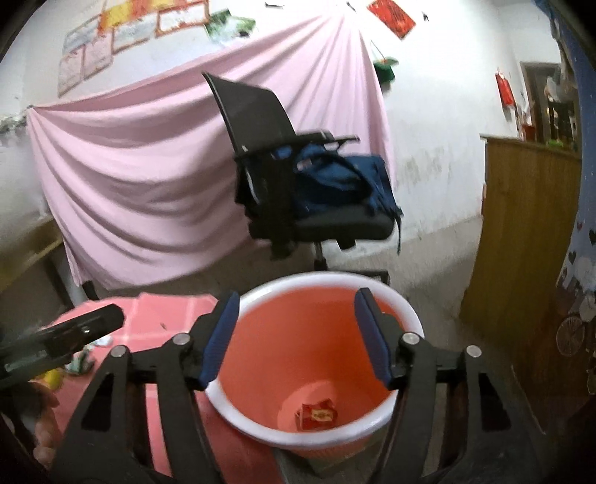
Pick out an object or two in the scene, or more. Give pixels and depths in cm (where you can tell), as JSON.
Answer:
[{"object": "red wrapper", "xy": [316, 414], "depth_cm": 34.9}, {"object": "pink sheet", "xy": [149, 179], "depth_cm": 80.0}, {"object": "black office chair", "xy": [268, 149], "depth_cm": 45.9}, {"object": "wooden cabinet", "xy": [522, 223]}, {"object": "blue bag", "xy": [339, 182], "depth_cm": 56.2}]

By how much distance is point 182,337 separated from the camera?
0.245 ft

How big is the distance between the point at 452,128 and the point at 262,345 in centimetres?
175.8

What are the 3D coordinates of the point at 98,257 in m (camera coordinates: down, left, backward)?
(0.099, 0.923, -0.788)

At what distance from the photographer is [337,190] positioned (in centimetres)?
55.8

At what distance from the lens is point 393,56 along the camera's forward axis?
944 mm

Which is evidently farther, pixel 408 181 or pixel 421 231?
pixel 421 231

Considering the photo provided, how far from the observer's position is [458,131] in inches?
48.64

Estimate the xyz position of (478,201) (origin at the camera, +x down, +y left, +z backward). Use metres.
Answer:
(-0.318, -1.665, -1.538)

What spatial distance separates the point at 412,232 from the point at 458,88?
1.228 meters

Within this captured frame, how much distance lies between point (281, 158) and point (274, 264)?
768 millimetres

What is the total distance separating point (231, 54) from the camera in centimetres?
74.1

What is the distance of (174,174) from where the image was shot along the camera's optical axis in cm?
83.6

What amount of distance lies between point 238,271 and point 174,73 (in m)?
1.000

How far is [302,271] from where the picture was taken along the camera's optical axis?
122.5 centimetres

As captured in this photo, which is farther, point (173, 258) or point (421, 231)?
point (421, 231)

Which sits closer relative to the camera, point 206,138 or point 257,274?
point 206,138

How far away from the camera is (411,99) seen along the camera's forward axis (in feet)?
3.503
